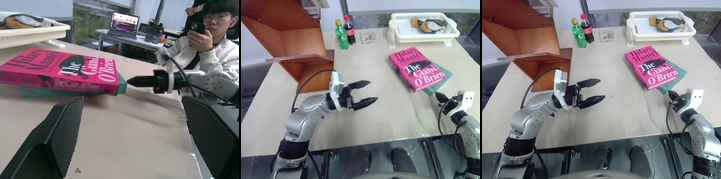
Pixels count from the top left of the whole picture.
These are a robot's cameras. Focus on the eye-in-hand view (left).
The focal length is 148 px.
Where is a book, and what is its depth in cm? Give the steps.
Pixel: (59, 71)
Opposite edges: (3, 64), (116, 76)
Apparent span = √((116 - 3)² + (76 - 64)²) = 114 px
Actual span ≈ 22.9 cm
Depth = focal length × actual span / apparent span = 148 × 22.9 / 114 = 29.7 cm
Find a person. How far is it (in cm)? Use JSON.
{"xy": [209, 41], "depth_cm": 77.4}
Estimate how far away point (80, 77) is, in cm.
30.4
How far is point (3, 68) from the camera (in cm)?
26.8
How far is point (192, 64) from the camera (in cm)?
96.9
